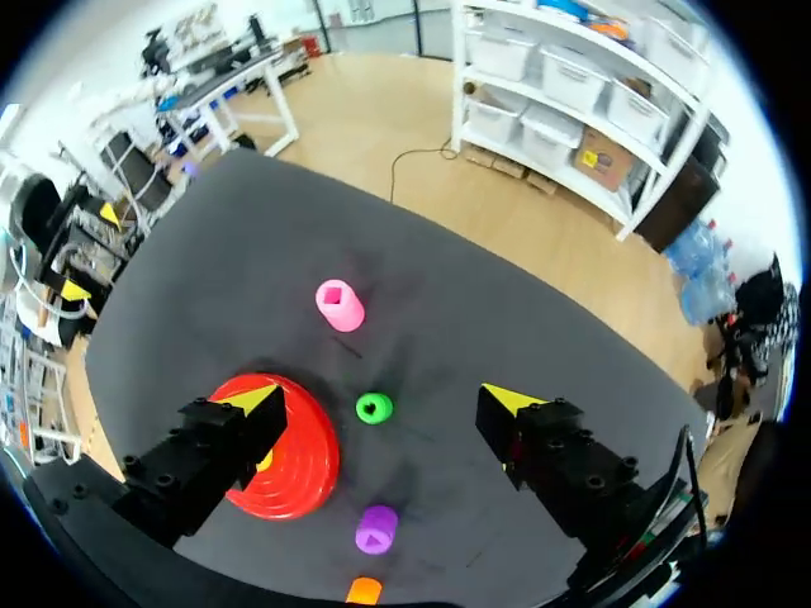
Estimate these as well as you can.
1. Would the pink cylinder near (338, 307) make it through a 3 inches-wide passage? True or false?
true
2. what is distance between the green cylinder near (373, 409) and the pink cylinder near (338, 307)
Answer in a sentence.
Between the green cylinder near (373, 409) and the pink cylinder near (338, 307), the distance is 3.8 inches.
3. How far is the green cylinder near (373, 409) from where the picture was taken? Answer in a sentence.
Along the camera's viewing axis, the green cylinder near (373, 409) is 8.4 inches out.
